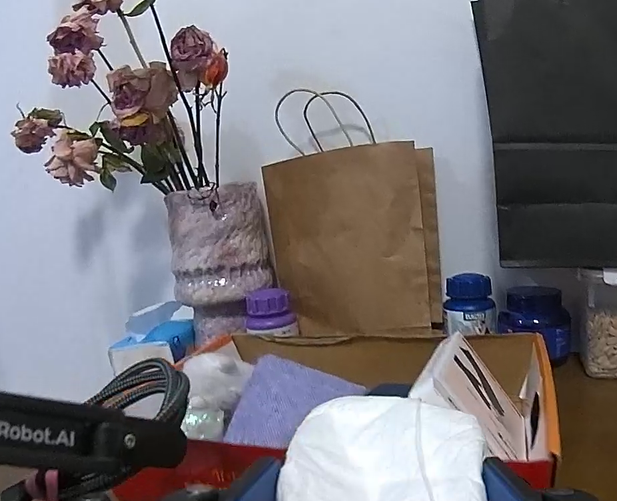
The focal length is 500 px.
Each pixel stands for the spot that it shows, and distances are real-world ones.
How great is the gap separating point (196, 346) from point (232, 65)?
398 mm

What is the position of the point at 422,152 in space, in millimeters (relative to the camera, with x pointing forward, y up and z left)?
(568, 119, -131)

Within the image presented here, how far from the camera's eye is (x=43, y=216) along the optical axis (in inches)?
35.13

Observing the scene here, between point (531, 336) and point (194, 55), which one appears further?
point (194, 55)

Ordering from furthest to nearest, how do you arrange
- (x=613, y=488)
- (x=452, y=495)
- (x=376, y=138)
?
1. (x=376, y=138)
2. (x=613, y=488)
3. (x=452, y=495)

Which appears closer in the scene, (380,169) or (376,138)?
(380,169)

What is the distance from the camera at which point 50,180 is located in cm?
87.2

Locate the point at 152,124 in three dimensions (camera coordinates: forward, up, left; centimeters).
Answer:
(52.5, 14.5, 17.6)

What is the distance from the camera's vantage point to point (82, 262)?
0.860m

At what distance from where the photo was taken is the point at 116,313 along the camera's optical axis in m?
0.843

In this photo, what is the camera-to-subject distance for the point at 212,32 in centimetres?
68.7

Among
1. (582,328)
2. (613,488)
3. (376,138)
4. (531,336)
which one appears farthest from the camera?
(376,138)

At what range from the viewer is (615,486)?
0.264m

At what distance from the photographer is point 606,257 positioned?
414 mm

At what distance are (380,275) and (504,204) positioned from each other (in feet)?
0.536

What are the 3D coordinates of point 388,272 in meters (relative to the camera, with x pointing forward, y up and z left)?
(0.550, -0.024, -0.089)

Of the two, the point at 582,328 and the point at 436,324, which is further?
the point at 436,324

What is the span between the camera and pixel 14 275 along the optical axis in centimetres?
96.2

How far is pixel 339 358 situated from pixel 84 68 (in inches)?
20.15

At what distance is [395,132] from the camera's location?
1.987 ft

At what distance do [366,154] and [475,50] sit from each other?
0.194 m

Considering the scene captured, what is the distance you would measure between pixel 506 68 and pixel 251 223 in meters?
0.346

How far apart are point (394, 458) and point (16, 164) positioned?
105.7cm
